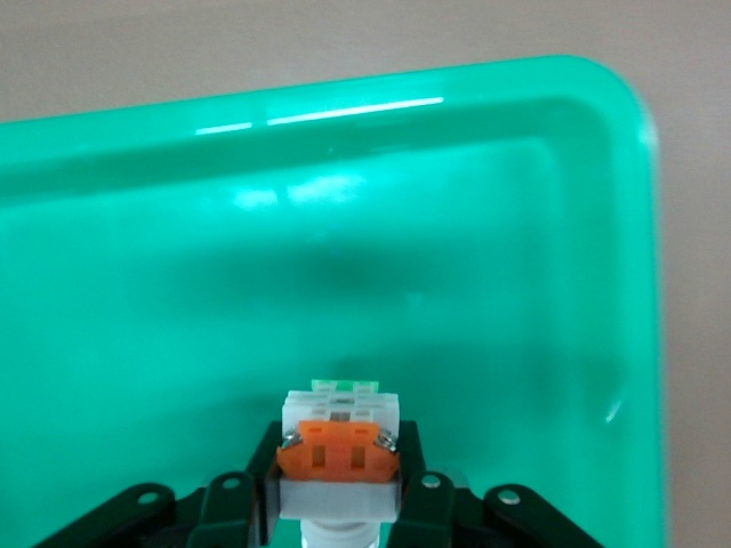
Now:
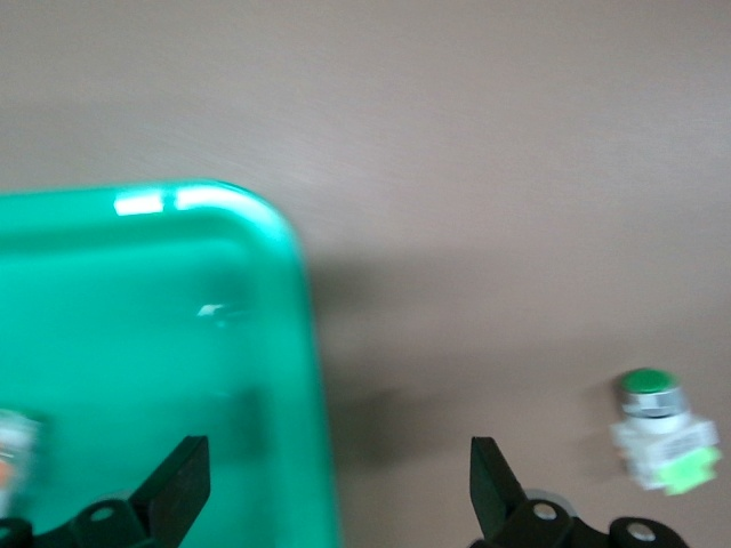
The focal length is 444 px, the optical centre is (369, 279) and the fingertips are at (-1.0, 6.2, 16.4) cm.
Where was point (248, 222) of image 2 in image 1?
[603, 115]
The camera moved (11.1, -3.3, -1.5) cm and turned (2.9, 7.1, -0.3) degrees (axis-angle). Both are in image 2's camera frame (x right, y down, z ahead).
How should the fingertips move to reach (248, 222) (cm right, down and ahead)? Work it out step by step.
Match in image 1: (603, 115)
Lens distortion: small
Corrected for the turn = (603, 115) rotated by (-2.9, -7.1, 0.3) degrees = (534, 149)
Parallax in x = 534 - 248 = 286 px
Pixels from centre = 534 - 369 = 165 px
Depth = (focal length * move right - pixels from centre * move ahead) / parallax = (444 * 11.1 - 165 * (-1.5)) / 286 = (4928.4 - (-247.5)) / 286 = 5175.9 / 286 = 18.1 cm
Right of the camera = (x - centre x) * depth / focal length = (248 - 369) * 18.1 / 444 = -4.9 cm
Down from the camera = (y - centre y) * depth / focal length = (222 - 279) * 18.1 / 444 = -2.3 cm
Offset = (right, down, depth) - fingertips = (-4.9, -2.3, 18.1) - (-1.0, 6.2, 16.4) = (-3.9, -8.5, 1.7) cm
Between the fingers? no
